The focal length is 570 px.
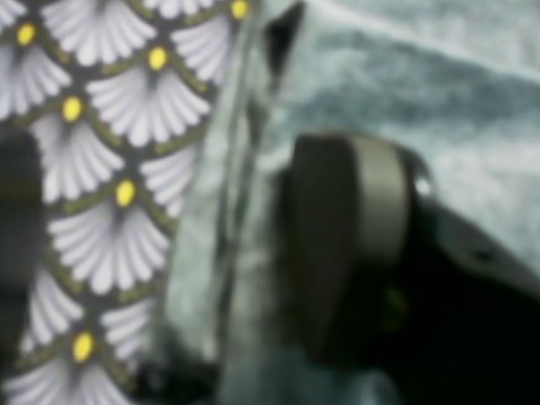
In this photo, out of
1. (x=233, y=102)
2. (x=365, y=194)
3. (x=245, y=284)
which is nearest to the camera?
(x=365, y=194)

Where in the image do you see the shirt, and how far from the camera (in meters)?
(539, 82), 0.143 meters

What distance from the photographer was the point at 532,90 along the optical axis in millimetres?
142

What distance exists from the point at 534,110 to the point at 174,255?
89 millimetres

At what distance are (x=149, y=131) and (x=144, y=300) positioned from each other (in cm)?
4.5

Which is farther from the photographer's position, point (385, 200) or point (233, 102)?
point (233, 102)

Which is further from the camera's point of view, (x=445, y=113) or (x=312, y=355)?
(x=445, y=113)

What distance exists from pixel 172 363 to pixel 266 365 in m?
0.02

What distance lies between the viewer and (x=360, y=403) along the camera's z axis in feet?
0.40

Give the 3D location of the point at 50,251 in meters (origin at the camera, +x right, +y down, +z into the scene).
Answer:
(-0.055, 0.012, 0.137)

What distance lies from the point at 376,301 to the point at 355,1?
84 mm

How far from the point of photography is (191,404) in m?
0.13

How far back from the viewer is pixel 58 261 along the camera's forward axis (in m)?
0.14

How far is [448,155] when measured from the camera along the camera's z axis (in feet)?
0.45

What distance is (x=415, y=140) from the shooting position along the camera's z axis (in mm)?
137

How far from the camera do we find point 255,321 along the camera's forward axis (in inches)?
4.61

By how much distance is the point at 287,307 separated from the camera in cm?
11.9

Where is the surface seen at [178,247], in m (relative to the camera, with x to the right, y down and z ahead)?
(-0.021, 0.010, 0.127)
